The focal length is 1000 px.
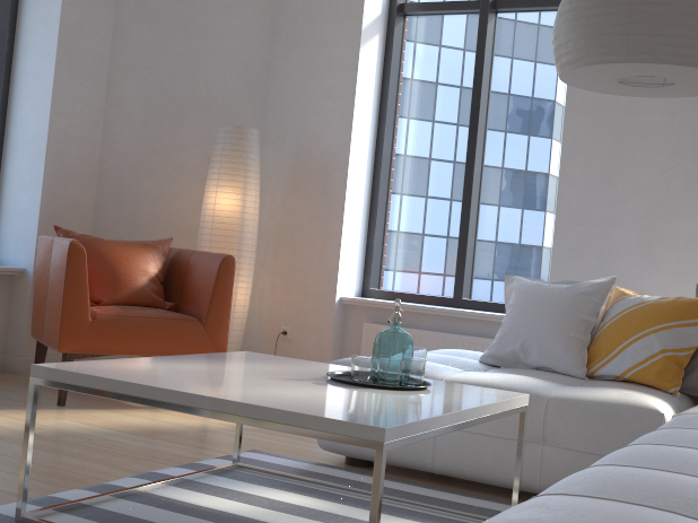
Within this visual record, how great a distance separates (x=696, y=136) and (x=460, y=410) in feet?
10.1

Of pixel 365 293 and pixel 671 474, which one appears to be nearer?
pixel 671 474

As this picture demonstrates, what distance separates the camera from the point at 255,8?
6348mm

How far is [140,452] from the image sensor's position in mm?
3904

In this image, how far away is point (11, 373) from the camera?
5.70m

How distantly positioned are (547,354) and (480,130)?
7.34ft

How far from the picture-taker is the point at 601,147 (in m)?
5.39

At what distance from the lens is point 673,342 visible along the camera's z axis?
4.00 m

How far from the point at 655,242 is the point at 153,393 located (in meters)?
3.42

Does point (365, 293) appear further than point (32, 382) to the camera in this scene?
Yes

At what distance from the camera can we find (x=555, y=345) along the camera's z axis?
420 centimetres

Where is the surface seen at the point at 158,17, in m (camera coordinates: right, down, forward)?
(-1.18, -1.52, 6.16)

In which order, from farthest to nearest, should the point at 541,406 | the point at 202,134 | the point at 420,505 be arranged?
the point at 202,134, the point at 541,406, the point at 420,505

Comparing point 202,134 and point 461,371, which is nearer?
point 461,371

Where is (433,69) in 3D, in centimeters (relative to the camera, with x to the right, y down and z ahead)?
(54, -123, 636)

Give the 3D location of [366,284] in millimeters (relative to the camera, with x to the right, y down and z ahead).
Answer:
(111, 143, 6372)

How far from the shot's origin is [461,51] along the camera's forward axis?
20.6 ft

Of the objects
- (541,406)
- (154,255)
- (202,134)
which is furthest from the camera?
(202,134)

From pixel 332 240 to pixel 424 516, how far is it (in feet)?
9.87

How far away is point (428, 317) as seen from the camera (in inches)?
235

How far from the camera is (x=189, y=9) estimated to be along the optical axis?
6221 mm

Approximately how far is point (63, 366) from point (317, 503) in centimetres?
101

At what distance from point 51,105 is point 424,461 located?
3.19m
